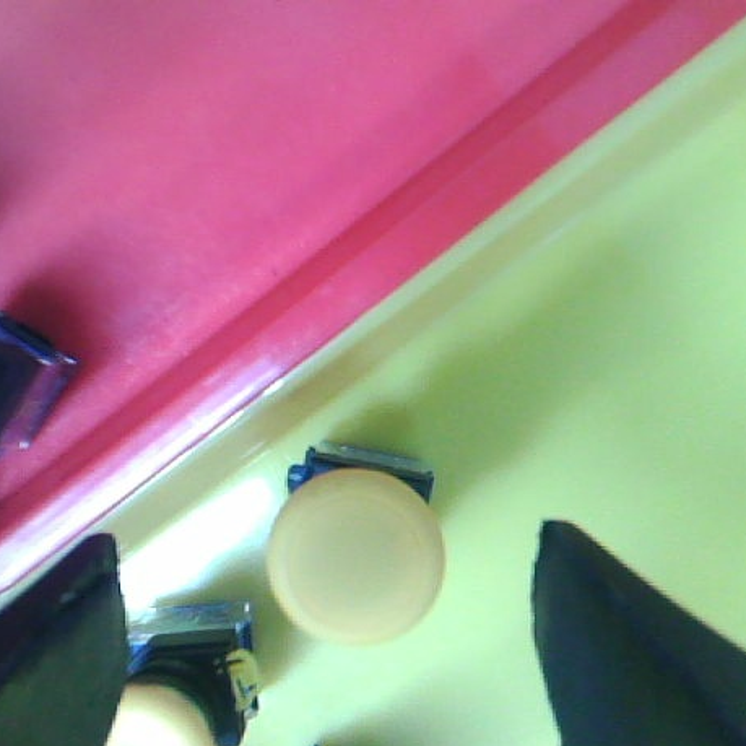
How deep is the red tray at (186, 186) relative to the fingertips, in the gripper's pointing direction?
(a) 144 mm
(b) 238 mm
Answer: a
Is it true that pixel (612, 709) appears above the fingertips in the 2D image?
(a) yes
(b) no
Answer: b
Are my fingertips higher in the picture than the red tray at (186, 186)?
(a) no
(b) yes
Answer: a
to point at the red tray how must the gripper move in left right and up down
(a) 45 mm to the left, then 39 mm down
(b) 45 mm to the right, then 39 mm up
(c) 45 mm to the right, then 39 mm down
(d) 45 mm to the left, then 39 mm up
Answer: d
